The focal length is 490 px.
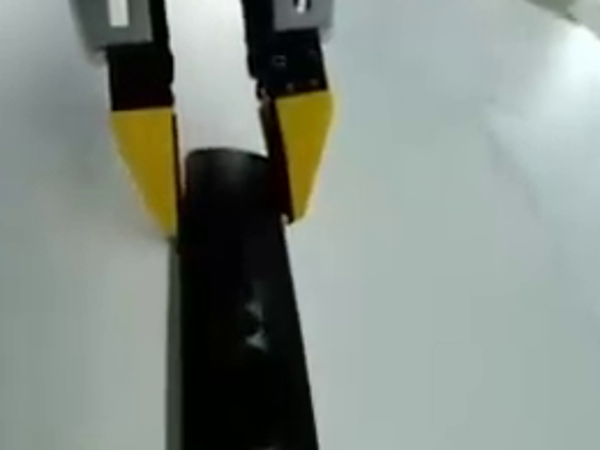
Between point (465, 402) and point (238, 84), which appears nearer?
point (465, 402)

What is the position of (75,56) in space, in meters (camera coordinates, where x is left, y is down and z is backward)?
(0.127, -0.098, -0.246)

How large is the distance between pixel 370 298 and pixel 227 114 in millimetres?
120

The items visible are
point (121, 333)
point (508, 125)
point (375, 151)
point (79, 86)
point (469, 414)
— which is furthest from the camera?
point (508, 125)

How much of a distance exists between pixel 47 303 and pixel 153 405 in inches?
2.01

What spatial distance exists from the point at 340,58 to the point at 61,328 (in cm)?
26.2

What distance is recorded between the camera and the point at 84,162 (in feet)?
0.636

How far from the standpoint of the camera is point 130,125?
15.1 cm

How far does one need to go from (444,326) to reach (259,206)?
9.4 centimetres

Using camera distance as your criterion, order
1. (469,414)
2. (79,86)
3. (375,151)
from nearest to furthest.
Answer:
(469,414)
(79,86)
(375,151)

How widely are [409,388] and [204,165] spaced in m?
0.113

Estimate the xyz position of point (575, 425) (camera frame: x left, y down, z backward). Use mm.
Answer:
(-128, 89, -183)

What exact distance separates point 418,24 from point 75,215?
0.388 metres

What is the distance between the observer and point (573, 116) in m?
0.424

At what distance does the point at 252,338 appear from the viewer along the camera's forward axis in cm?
12.9

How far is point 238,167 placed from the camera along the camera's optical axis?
176 mm

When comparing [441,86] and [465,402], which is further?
[441,86]

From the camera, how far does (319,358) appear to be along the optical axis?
168mm

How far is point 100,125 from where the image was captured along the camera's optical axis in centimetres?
21.2

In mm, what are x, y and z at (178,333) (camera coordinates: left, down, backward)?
(41, 37, -158)

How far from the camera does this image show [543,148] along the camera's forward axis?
0.343 m

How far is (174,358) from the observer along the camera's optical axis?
15.1cm

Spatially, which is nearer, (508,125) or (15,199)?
(15,199)
